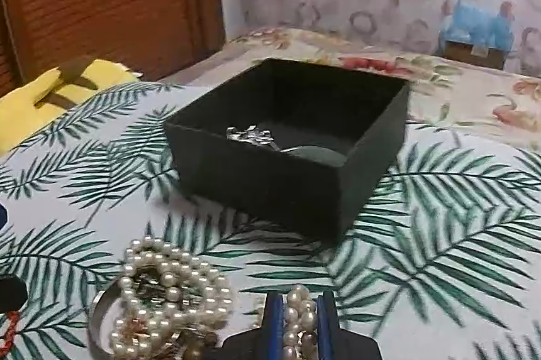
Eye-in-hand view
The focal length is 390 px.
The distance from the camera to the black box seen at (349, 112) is 11.8 inches.
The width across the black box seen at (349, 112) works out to 6.0 inches.
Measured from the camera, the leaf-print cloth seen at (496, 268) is 7.9 inches away.
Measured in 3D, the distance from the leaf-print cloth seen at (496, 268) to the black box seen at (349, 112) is 6.5 inches.
